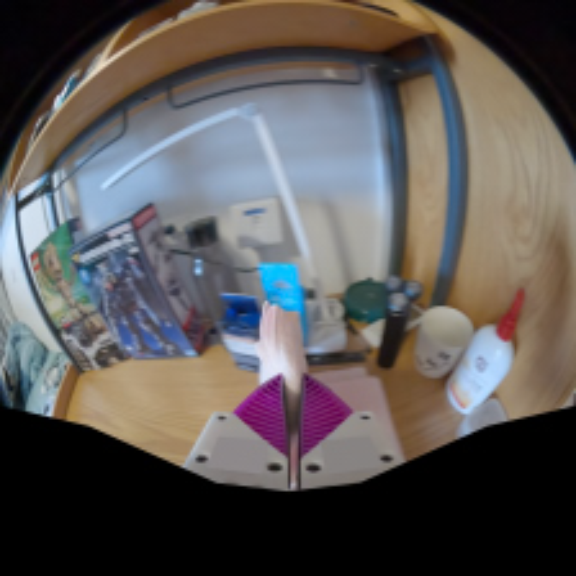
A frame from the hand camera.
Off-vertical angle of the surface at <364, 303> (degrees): 89
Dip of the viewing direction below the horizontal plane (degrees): 33
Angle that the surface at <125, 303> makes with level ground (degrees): 87
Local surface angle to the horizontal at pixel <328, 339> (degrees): 13
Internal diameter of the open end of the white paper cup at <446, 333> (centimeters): 8.8
